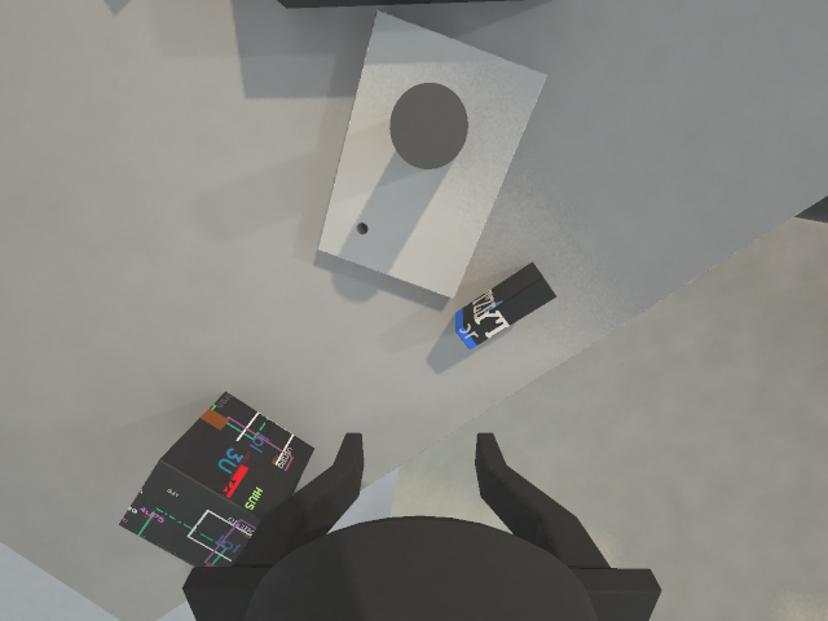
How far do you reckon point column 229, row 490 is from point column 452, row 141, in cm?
24.6
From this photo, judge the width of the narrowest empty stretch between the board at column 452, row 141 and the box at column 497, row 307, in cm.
1.2
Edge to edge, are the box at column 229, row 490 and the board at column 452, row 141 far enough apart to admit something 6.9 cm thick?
Yes.
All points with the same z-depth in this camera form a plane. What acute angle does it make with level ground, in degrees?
23
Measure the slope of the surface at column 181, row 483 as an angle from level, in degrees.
1
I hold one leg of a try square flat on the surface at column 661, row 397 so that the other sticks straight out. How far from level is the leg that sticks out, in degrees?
0
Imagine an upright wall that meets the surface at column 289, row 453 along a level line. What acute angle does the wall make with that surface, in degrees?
0
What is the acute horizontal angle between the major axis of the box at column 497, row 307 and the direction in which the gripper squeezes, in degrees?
37
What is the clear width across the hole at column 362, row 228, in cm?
0.7
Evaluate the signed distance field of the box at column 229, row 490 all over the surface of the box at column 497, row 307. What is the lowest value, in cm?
16.4
